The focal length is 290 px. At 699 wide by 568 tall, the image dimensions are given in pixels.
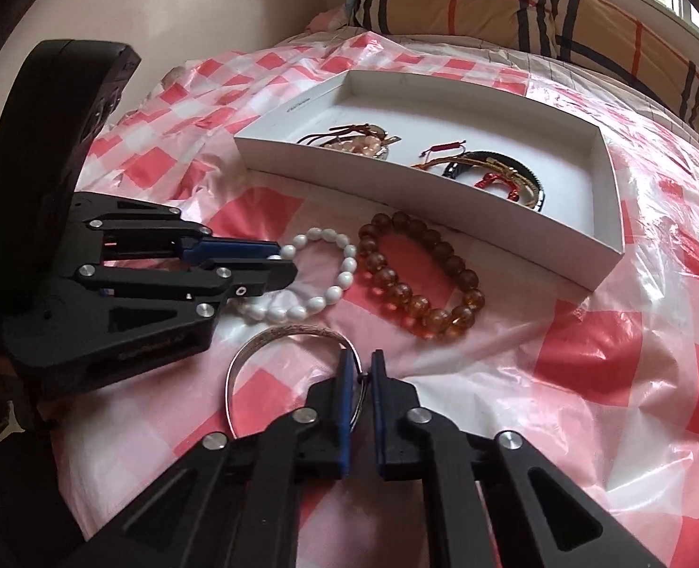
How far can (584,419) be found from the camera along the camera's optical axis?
0.086 meters

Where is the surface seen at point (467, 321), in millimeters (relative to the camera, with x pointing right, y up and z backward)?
(55, -18, -127)

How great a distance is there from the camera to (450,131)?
0.749ft

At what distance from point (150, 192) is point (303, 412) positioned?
1.000 feet

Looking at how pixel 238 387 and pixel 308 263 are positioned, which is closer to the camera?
pixel 238 387

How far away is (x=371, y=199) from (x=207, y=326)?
129mm

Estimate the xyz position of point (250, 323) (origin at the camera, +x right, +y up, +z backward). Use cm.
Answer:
(-4.8, -1.9, -13.4)

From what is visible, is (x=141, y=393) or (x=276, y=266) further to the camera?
(x=276, y=266)

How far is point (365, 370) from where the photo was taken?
11.7cm

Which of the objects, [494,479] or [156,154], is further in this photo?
[156,154]

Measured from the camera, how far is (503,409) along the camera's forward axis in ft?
0.320

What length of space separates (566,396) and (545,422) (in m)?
0.020

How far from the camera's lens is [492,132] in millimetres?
221

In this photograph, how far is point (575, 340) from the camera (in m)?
0.111

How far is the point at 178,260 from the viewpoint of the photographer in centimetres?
15.5

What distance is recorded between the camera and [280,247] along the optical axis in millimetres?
165

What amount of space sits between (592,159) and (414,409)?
275 millimetres

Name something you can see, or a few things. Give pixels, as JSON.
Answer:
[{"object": "silver bangle", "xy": [285, 350]}]
